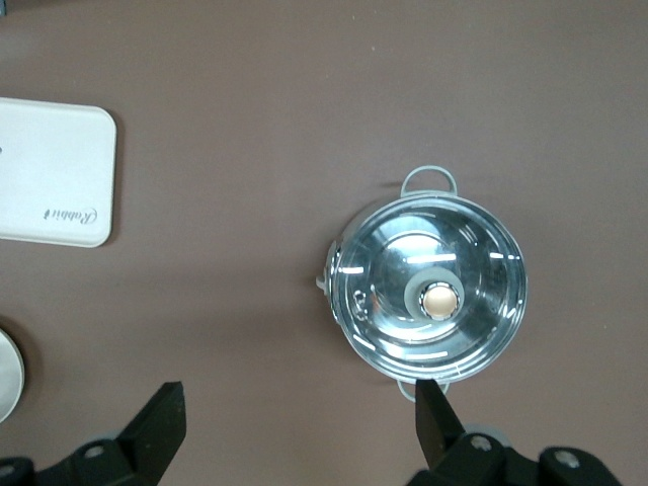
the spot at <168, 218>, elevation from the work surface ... 0.0 in
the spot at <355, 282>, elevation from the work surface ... 3.6 in
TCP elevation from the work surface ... 18.1 in
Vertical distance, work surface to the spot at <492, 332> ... 3.8 in
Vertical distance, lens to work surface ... 24.3 in
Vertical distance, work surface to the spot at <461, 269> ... 1.6 in
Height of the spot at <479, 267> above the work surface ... 2.4 in
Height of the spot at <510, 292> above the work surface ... 3.8 in
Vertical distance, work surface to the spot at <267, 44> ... 0.0 in
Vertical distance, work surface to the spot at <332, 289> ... 4.3 in
